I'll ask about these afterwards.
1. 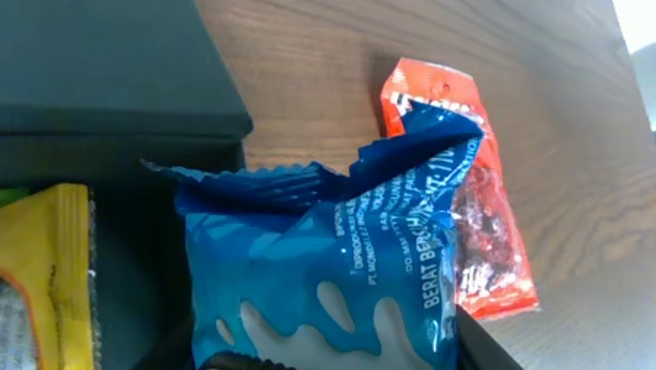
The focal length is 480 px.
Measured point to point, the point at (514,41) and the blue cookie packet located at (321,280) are 0.454 meters apart.
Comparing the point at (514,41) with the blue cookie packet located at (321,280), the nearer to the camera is the blue cookie packet located at (321,280).
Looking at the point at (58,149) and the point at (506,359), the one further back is the point at (58,149).
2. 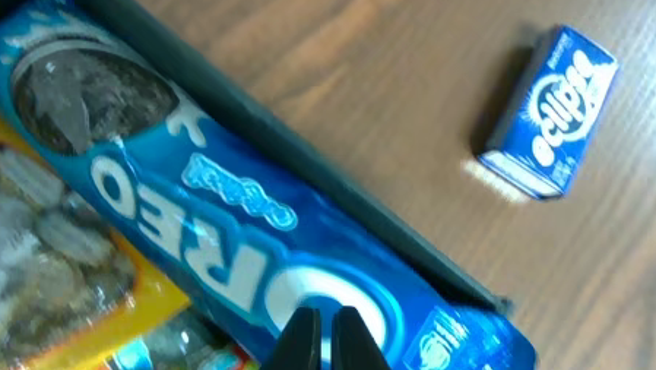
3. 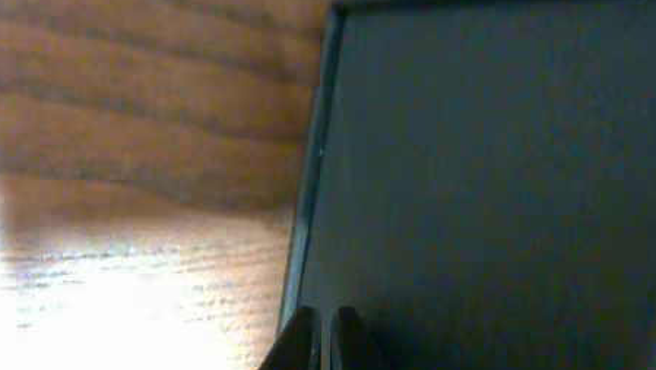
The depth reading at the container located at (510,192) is 0.077 meters.
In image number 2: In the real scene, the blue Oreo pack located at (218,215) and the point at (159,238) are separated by 0.019 meters, point to point.
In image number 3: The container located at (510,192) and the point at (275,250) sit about 0.063 meters from each other.
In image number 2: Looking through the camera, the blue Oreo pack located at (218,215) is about 0.123 meters away.
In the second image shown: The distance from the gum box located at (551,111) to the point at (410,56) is 0.069 meters.
